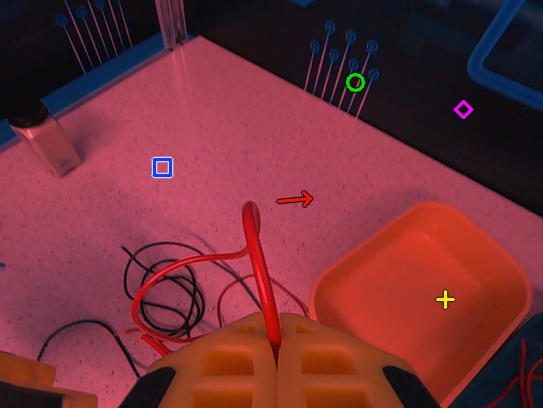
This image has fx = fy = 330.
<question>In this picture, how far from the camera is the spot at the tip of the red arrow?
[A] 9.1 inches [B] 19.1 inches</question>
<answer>[B]</answer>
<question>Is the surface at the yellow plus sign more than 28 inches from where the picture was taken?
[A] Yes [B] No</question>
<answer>[B]</answer>
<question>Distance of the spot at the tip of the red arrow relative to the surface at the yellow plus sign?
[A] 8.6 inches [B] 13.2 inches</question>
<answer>[A]</answer>
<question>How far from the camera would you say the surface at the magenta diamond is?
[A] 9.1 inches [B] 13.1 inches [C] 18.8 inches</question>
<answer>[C]</answer>
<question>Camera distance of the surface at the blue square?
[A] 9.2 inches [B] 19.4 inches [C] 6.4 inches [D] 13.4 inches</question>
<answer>[B]</answer>
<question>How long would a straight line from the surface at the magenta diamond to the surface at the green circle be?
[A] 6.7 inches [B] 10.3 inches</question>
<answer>[A]</answer>
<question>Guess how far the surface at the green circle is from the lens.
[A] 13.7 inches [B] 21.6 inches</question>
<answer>[B]</answer>
